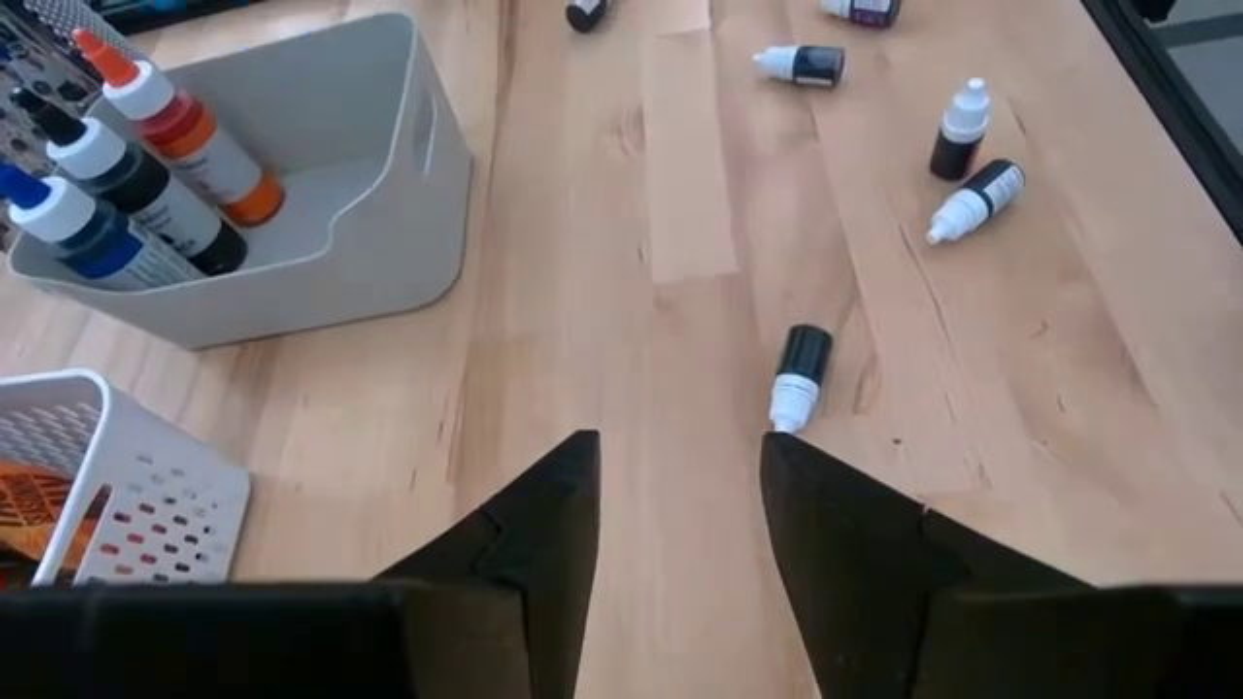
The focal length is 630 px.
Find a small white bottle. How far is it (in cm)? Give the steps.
Pixel: (991, 191)
Endpoints: (926, 238), (1018, 169)
Size in the image = √((1018 - 926)² + (238 - 169)²) = 115 px
Real size ≈ 4.9 cm
Depth = focal length × real size / size in the image = 630 × 4.9 / 115 = 26.8 cm
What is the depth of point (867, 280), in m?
0.282
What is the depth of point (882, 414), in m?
0.251
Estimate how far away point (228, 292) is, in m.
0.297
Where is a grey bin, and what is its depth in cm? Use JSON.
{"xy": [325, 98], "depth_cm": 35.8}
